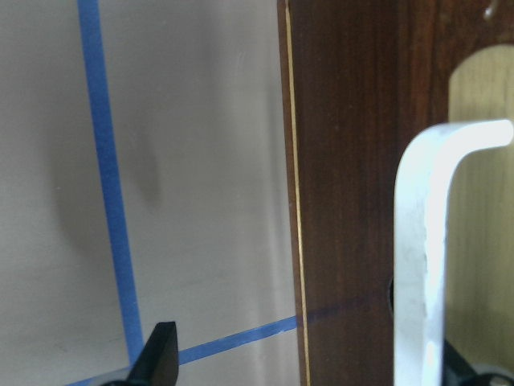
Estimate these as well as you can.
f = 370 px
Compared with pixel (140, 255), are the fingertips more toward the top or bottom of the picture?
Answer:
Bottom.
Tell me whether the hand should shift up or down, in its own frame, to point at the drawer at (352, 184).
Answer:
Up.
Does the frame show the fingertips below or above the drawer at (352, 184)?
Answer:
Below.
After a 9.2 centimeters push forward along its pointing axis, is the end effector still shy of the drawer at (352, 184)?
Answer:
Nope.
